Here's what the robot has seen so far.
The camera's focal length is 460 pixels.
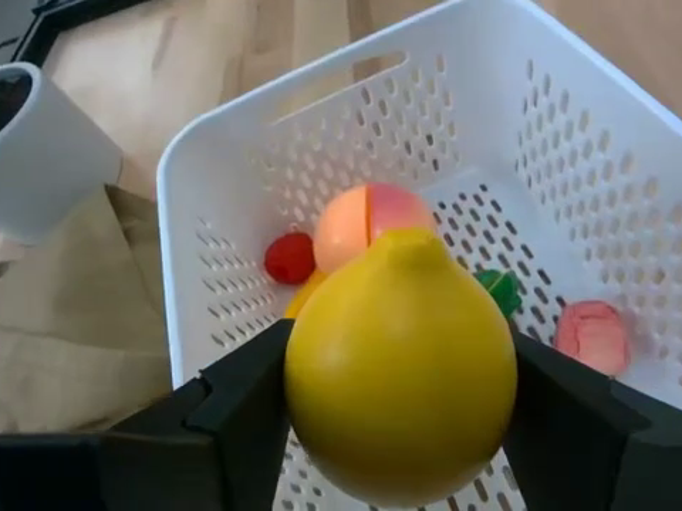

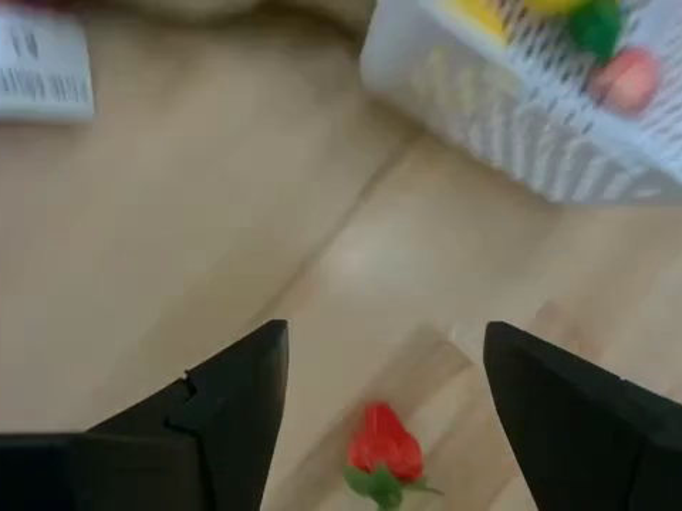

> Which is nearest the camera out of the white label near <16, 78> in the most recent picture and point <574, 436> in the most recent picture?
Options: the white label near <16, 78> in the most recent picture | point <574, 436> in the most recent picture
point <574, 436> in the most recent picture
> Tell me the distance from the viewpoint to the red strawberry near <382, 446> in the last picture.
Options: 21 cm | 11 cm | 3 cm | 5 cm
21 cm
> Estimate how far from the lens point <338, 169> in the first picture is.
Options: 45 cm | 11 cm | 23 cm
23 cm
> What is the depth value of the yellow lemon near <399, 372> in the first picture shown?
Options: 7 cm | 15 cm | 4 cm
7 cm
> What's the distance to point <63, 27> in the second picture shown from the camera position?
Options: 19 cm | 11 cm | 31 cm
19 cm
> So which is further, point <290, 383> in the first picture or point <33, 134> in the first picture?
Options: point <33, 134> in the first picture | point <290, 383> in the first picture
point <33, 134> in the first picture
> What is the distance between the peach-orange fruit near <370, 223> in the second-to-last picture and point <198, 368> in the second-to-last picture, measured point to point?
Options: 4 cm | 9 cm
9 cm
